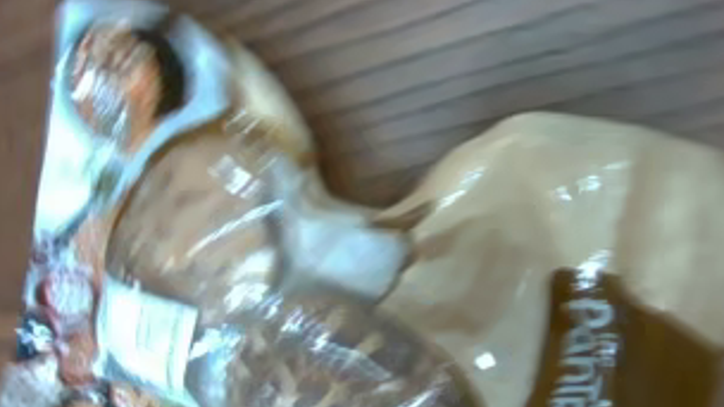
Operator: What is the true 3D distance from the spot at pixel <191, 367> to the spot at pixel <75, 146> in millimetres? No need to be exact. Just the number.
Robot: 72
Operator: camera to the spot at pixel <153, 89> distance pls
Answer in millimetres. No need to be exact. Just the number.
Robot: 223
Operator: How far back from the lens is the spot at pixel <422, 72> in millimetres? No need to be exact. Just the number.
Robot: 245
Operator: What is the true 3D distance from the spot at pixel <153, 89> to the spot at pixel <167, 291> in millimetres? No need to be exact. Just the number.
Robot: 57
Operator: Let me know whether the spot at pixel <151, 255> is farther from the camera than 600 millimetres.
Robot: No
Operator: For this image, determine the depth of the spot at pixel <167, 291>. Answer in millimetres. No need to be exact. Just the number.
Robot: 228
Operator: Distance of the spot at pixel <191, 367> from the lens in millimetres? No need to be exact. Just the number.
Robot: 231
